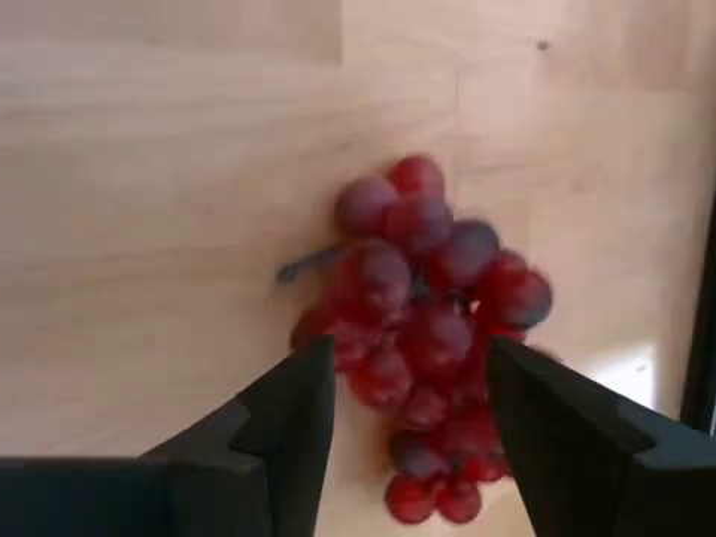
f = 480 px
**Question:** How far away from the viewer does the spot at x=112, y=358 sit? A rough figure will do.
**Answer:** 115 millimeters

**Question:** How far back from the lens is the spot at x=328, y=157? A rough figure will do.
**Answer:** 139 millimeters

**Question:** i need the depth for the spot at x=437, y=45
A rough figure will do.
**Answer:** 153 millimeters

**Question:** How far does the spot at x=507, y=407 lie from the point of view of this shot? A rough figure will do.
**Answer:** 89 millimeters

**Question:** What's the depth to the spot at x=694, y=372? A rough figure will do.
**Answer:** 336 millimeters

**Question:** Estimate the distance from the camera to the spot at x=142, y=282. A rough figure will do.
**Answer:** 116 millimeters

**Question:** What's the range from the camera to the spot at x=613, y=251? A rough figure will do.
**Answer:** 241 millimeters

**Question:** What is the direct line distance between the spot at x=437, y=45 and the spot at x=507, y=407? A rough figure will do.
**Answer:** 116 millimeters

